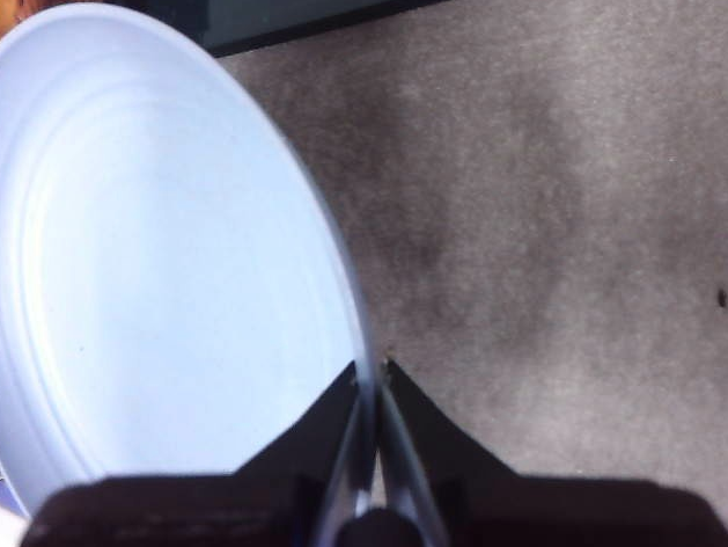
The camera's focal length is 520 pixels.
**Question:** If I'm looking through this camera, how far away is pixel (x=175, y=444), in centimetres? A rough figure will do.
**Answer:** 20 cm.

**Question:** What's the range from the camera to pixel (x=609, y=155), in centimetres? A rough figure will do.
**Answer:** 18 cm.

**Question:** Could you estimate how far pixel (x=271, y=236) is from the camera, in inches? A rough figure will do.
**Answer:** 6 in.

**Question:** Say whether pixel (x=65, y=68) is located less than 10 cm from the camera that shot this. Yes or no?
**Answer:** No.

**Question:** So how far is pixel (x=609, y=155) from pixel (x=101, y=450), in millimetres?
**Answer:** 225 mm.

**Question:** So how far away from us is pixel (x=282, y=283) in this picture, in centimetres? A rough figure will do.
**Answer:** 16 cm.

